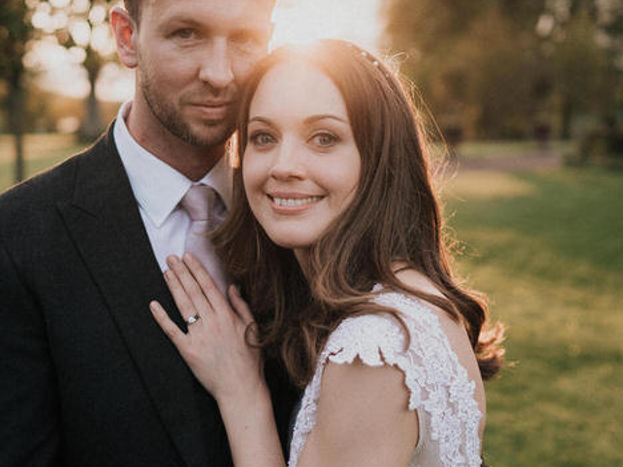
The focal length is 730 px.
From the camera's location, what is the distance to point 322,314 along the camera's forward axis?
1.88m

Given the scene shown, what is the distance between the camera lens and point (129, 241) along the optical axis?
1.97 m

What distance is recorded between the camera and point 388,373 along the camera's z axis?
66.0 inches

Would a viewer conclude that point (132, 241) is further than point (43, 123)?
No

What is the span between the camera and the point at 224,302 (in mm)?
1997

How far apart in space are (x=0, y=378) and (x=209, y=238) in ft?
2.29

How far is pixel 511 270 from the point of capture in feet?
42.4

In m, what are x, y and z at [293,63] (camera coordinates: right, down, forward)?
(-0.05, -0.46, 1.98)

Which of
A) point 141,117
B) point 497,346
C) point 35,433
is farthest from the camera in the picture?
point 497,346

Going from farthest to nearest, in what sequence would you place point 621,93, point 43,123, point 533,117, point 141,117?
point 43,123 → point 533,117 → point 621,93 → point 141,117

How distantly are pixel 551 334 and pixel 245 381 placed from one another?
27.9 feet

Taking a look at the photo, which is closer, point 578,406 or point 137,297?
point 137,297

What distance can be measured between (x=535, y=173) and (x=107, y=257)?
2363 cm

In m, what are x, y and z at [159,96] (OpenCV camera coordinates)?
(-0.45, -0.41, 2.16)

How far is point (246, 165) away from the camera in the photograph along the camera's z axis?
2.00m

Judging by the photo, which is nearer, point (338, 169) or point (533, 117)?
point (338, 169)

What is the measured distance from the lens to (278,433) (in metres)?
2.02

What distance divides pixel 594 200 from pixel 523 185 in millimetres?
2967

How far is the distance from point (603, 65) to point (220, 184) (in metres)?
36.3

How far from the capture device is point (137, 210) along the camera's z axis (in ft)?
6.62

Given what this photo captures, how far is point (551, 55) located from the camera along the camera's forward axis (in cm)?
4123

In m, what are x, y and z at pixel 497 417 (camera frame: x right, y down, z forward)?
(1.84, 1.83, 7.26)

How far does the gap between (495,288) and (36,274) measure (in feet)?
35.2
